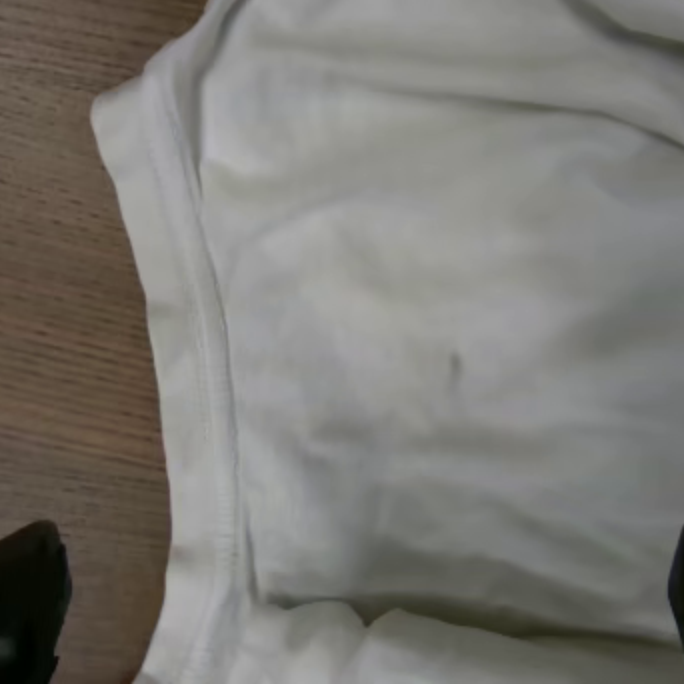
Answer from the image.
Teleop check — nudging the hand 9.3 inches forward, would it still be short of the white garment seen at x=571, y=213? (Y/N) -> N.
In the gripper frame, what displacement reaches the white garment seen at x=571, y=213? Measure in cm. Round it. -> Right: 6 centimetres; up: 2 centimetres; forward: 11 centimetres.
